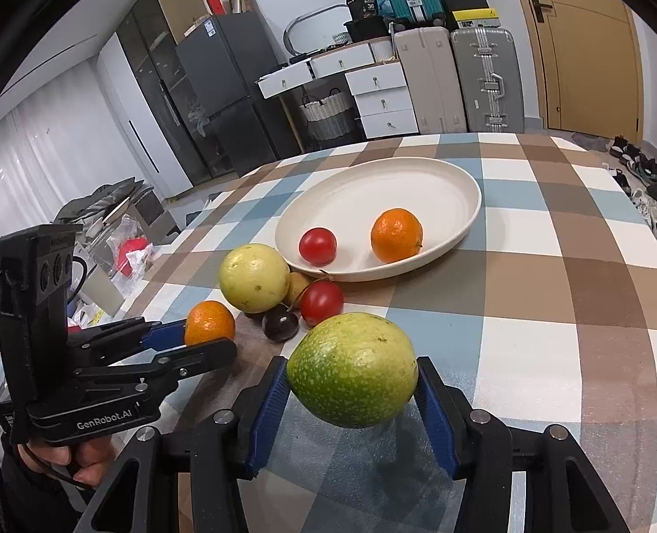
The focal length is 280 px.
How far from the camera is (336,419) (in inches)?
3.74

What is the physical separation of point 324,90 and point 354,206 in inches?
86.41

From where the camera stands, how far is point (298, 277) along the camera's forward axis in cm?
23.4

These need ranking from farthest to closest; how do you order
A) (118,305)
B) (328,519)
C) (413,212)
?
(118,305), (413,212), (328,519)

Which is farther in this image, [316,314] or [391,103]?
[391,103]

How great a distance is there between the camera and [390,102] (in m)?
1.632

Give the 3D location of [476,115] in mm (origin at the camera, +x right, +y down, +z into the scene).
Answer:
(901, -993, 1402)

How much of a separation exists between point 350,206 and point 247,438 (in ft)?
0.975

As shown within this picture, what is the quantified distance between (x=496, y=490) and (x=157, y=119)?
3645mm

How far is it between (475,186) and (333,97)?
1963mm

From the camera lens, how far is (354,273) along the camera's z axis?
0.206 metres

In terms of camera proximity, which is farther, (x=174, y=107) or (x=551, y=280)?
(x=174, y=107)

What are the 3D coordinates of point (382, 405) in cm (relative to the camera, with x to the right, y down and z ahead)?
(1.9, 4.9, 9.0)

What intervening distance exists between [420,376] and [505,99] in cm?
186.1

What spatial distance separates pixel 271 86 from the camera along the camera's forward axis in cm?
179.1

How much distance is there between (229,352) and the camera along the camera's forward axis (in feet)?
0.613

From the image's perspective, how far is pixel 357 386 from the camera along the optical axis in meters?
0.089

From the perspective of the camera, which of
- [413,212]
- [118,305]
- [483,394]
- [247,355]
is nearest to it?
[483,394]

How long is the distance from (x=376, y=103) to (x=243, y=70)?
1.125 m

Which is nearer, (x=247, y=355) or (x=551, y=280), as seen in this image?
(x=551, y=280)

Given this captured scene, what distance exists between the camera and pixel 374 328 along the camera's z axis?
0.332 ft

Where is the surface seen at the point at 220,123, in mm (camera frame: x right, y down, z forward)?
(-998, -1322, 2190)

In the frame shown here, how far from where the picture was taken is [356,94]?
5.460 feet
